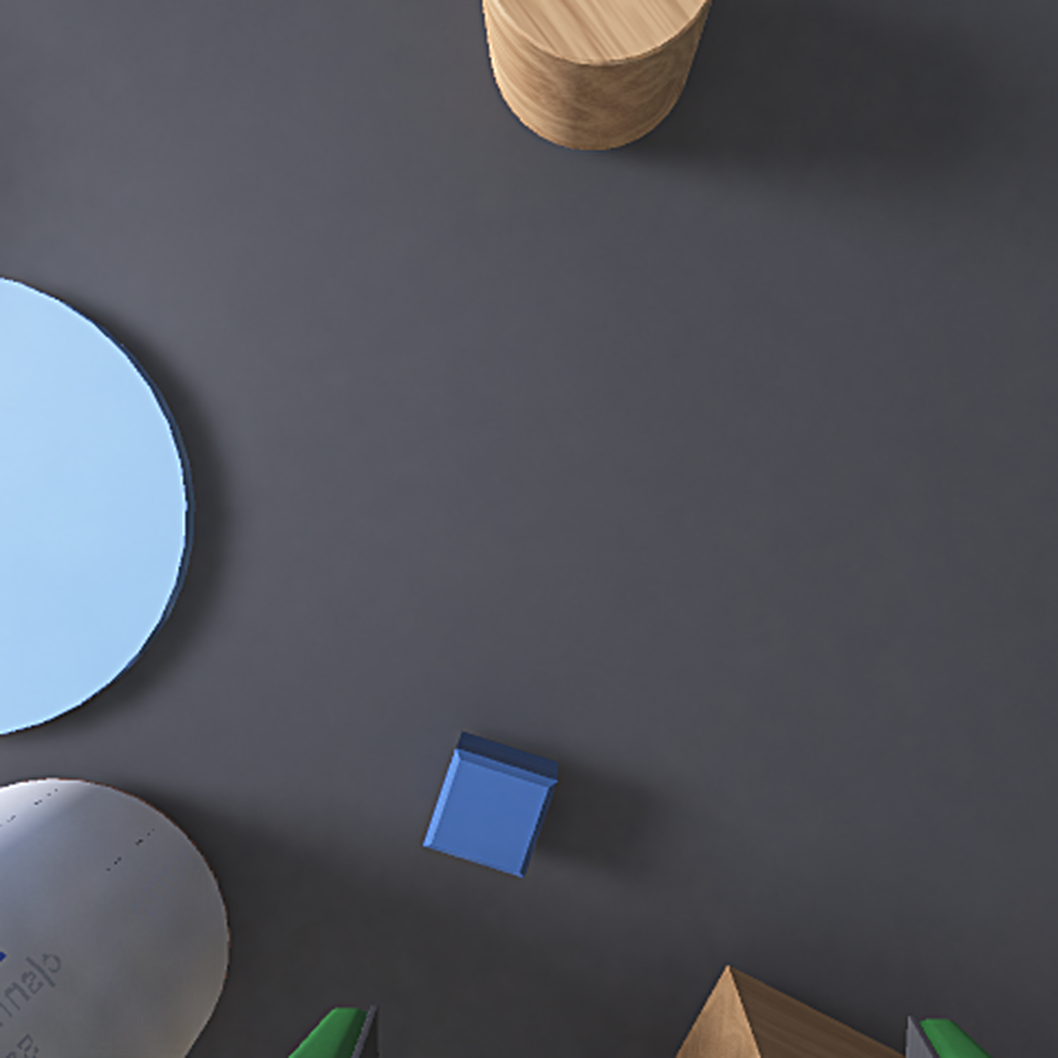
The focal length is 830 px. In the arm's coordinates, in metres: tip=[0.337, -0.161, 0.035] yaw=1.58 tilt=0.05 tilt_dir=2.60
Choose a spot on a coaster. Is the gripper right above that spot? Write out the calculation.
Coaster: at (12, 505)
Going straight down, the gripper lands at: (611, 837)
Gap right in the picture ≈ -0.117 m
Gap up in the picture ≈ 0.067 m
Picture right, in the arm's axes = (cos(yaw), sin(yaw)) = (cos(1.58), sin(1.58)) = (-0.009, 1.000)
Picture up, in the arm's axes = (-sin(yaw), cos(yaw)) = (-1.000, -0.009)
Move = gap right · picture right + gap up · picture up = -0.117 · (-0.009, 1.000) + 0.067 · (-1.000, -0.009) = (-0.066, -0.118) m
Goal = tip + move = (0.337, -0.161) + (-0.066, -0.118) = (0.271, -0.279) m
Length of the move = √((-0.066)² + (-0.118)²) = 0.135 m
Lined up (within 0.02 m)? 0.135 ≥ 0.02, so no
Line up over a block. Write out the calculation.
Block: at (492, 805)
Going straight down, the gripper lands at: (611, 837)
Gap right in the picture ≈ -0.023 m
Gap up in the picture ≈ 0.012 m
Picture right, in the arm's axes = (cos(yaw), sin(yaw)) = (cos(1.58), sin(1.58)) = (-0.009, 1.000)
Picture up, in the arm's axes = (-sin(yaw), cos(yaw)) = (-1.000, -0.009)
Move = gap right · picture right + gap up · picture up = -0.023 · (-0.009, 1.000) + 0.012 · (-1.000, -0.009) = (-0.012, -0.023) m
Goal = tip + move = (0.337, -0.161) + (-0.012, -0.023) = (0.325, -0.184) m
Length of the move = √((-0.012)² + (-0.023)²) = 0.026 m
Already lined up (within 0.02 m)? 0.026 ≥ 0.02, so no
